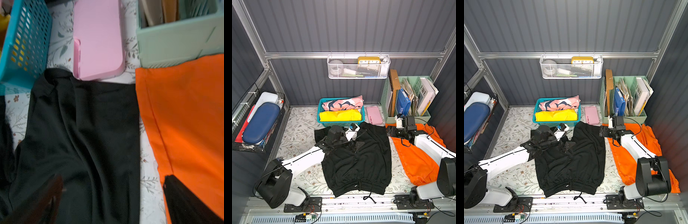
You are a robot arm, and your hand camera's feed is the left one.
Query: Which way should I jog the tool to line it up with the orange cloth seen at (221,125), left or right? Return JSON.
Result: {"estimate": "right"}
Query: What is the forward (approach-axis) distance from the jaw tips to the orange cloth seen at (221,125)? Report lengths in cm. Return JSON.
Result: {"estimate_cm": 8.4}
